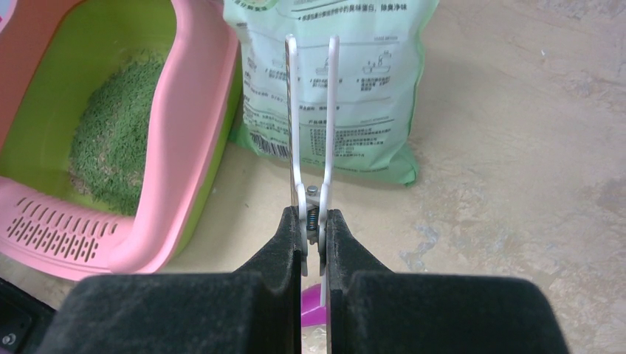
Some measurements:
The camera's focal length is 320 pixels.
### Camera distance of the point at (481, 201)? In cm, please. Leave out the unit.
38.0

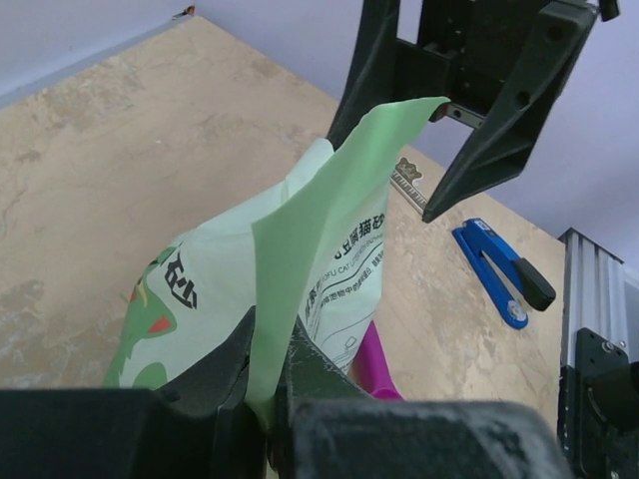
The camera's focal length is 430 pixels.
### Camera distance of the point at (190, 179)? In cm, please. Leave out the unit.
48.9

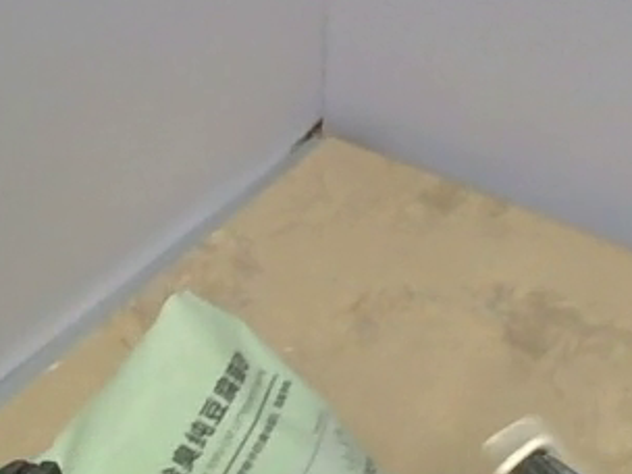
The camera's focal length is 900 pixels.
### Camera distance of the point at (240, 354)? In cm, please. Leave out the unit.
46.7

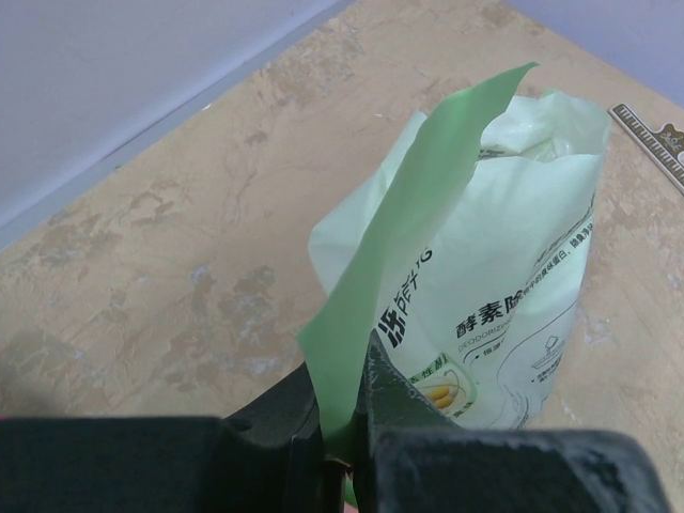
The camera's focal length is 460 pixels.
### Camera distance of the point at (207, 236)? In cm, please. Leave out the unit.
43.5

